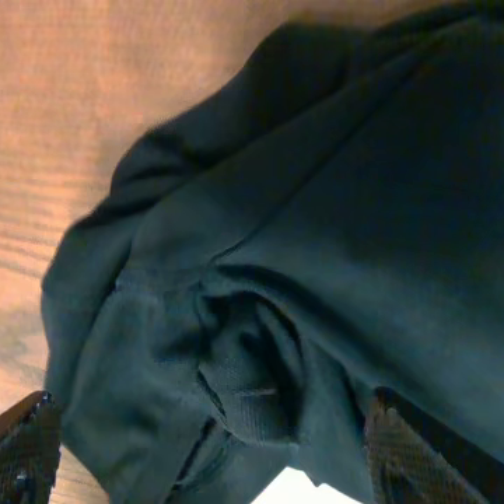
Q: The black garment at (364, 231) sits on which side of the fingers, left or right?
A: right
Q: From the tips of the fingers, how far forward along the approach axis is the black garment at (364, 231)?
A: 8.7 cm
